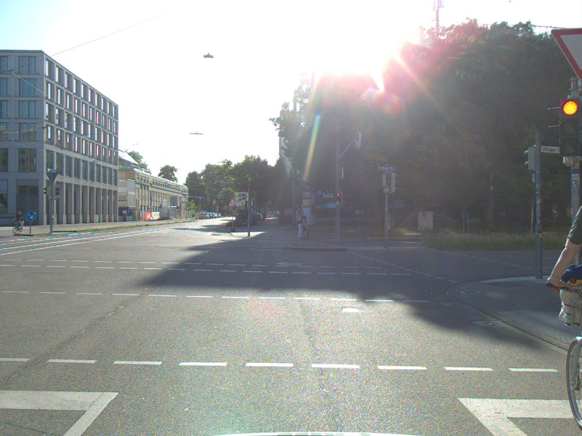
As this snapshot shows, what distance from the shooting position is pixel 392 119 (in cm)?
4577

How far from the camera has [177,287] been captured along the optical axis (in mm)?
12584

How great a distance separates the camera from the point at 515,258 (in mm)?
20824

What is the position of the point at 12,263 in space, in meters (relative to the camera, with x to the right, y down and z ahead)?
(-8.23, 1.28, 17.41)

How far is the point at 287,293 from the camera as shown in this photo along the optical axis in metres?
11.9

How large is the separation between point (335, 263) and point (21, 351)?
1330 centimetres

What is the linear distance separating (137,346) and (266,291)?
5.25 m

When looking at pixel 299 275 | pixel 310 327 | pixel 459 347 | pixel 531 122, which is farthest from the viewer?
pixel 531 122

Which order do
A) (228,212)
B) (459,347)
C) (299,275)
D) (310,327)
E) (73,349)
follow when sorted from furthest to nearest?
(228,212), (299,275), (310,327), (459,347), (73,349)

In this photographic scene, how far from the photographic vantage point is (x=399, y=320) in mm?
9174

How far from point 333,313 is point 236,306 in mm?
1710

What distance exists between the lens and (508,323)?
900cm

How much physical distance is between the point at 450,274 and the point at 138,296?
8840 mm

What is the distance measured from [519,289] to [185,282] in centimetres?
735

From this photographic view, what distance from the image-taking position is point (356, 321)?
9021 mm

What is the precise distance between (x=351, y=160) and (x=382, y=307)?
3495 cm

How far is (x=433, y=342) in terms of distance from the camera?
7.60m

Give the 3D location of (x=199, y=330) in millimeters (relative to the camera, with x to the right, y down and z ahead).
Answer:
(-1251, 1472, 8061)

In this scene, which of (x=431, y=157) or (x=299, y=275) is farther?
(x=431, y=157)

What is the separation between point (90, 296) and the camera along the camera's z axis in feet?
35.8

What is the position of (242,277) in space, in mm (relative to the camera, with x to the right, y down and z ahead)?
(-1240, 1431, 14961)

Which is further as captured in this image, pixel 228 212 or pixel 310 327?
pixel 228 212

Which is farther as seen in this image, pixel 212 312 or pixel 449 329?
pixel 212 312
